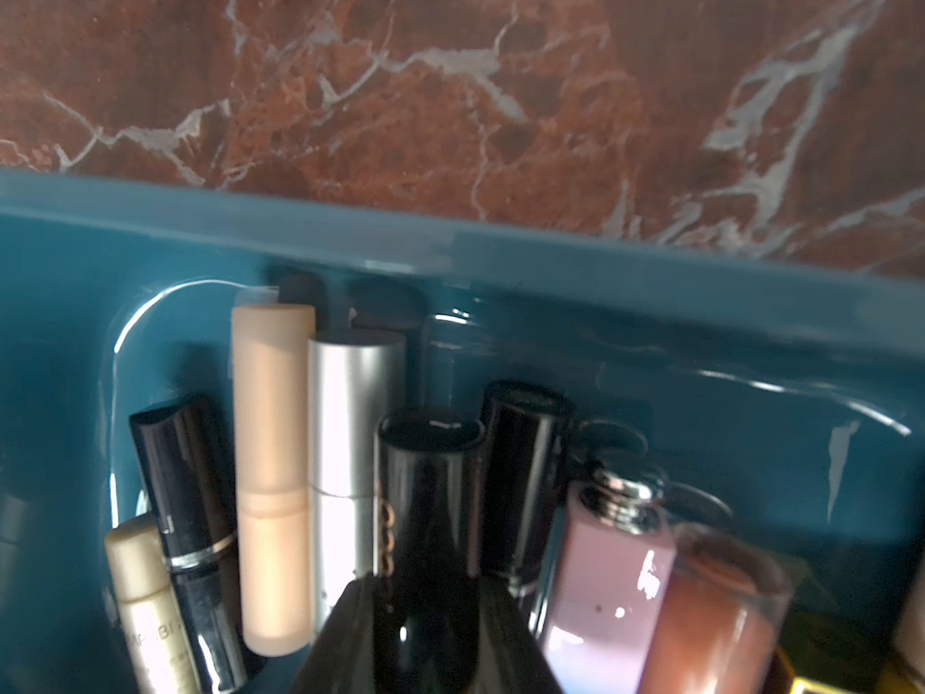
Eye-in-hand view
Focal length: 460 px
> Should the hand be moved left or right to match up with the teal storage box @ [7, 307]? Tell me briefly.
Left, that's it.
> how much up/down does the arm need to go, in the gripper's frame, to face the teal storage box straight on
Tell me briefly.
About 4.5 cm up.
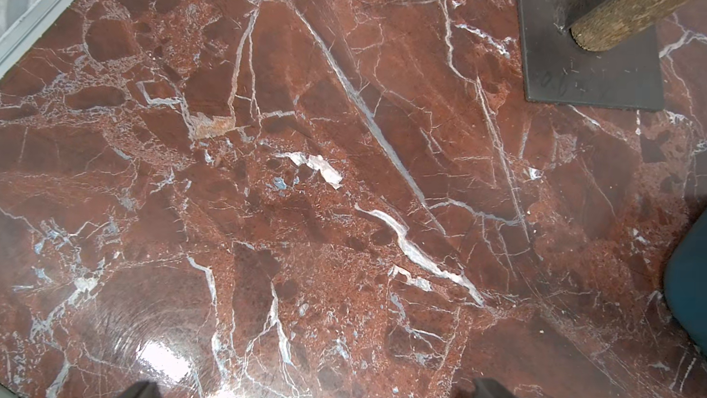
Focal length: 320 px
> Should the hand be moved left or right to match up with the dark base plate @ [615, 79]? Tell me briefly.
Right, that's it.
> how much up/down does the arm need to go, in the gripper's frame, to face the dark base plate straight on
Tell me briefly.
About 6.0 cm up.
